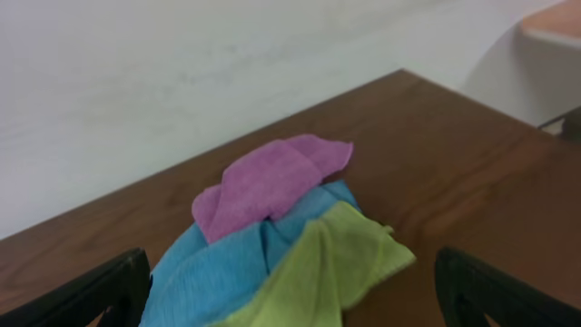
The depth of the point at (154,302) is 12.7 inches.
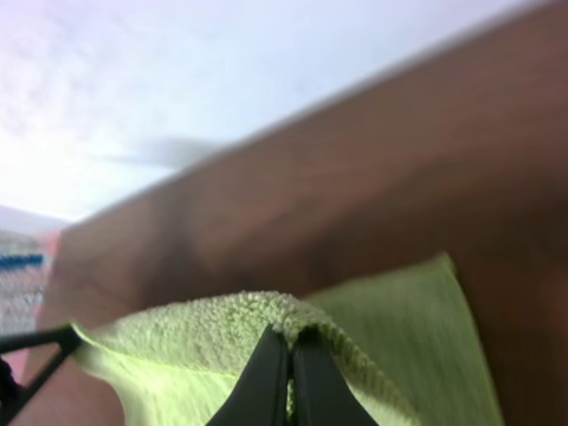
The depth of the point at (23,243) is 38.9 inches.
